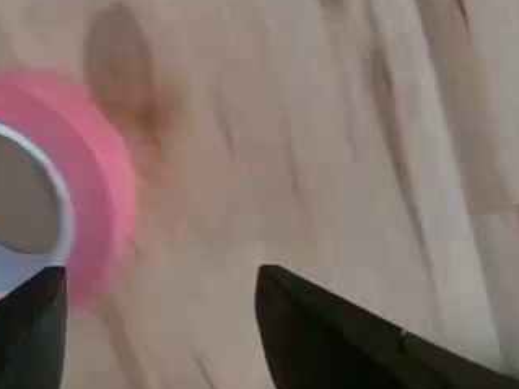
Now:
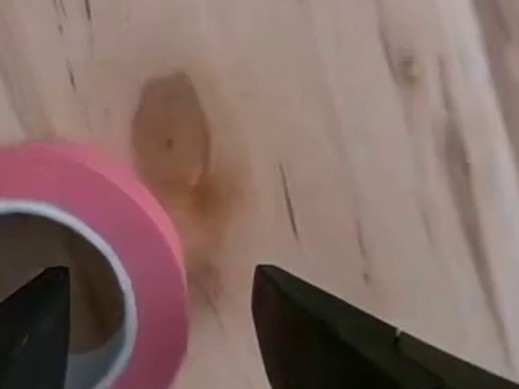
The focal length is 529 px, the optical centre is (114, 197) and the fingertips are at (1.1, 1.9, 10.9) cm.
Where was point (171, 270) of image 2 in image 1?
[103, 191]
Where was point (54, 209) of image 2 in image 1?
[8, 129]
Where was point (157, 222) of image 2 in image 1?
[93, 149]
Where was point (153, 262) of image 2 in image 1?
[89, 182]
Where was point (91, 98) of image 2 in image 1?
[46, 29]
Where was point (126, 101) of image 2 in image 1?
[76, 31]
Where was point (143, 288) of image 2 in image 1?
[80, 203]
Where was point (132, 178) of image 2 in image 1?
[82, 98]
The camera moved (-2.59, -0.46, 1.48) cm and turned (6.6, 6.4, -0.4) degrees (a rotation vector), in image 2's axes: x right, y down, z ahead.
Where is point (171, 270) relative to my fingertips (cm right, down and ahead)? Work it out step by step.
In image 1: (103, 191)
Lens distortion: small
With the camera's turn undone = (103, 191) rotated by (-6.6, -6.4, 0.4) degrees = (43, 252)
Shift in x = 43 - 171 = -128 px
Pixels from centre = 43 - 114 = -71 px
Depth = (focal length * move right - pixels from centre * move ahead) / shift = (529 * (-2.59) - (-71) * 1.48) / (-128) = (-1370.11 - (-105.08)) / (-128) = -1265.03 / (-128) = 9.9 cm
Right of the camera = (x - centre x) * depth / focal length = (171 - 114) * 9.9 / 529 = 1.1 cm
Down from the camera = (y - centre y) * depth / focal length = (270 - 197) * 9.9 / 529 = 1.4 cm
Offset = (right, down, depth) - fingertips = (1.1, 1.4, 9.9) - (1.1, 1.9, 10.9) = (0.0, -0.5, -1.0) cm
Between the fingers? yes
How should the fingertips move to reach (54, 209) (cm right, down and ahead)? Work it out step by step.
In image 1: (8, 129)
Lens distortion: small
With the camera's turn undone = (8, 129) rotated by (-6.6, -6.4, 0.4) degrees = (-54, 188)
Shift in x = -54 - 54 = -108 px
Pixels from centre = -54 - 114 = -168 px
Depth = (focal length * move right - pixels from centre * move ahead) / shift = (529 * (-2.59) - (-168) * 1.48) / (-108) = (-1370.11 - (-248.64)) / (-108) = -1121.47 / (-108) = 10.4 cm
Right of the camera = (x - centre x) * depth / focal length = (54 - 114) * 10.4 / 529 = -1.2 cm
Down from the camera = (y - centre y) * depth / focal length = (209 - 197) * 10.4 / 529 = 0.2 cm
Offset = (right, down, depth) - fingertips = (-1.2, 0.2, 10.4) - (1.1, 1.9, 10.9) = (-2.3, -1.7, -0.5) cm
Between the fingers? maybe
